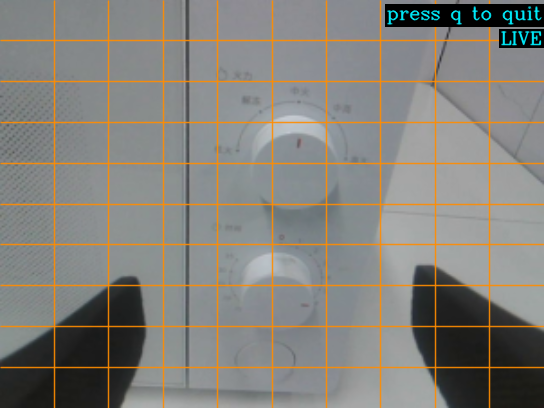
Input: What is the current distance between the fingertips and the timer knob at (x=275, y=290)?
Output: 3.6 inches
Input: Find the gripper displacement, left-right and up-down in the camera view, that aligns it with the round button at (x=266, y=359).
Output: 0.2 inches to the left / 4.3 inches down
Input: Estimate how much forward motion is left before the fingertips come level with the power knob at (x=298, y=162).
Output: 2.8 inches
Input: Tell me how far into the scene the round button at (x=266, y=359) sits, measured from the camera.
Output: 10.0 inches
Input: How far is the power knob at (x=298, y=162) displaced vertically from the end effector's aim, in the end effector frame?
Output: 1.0 inches up
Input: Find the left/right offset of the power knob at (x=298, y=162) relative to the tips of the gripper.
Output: 0.3 inches to the right
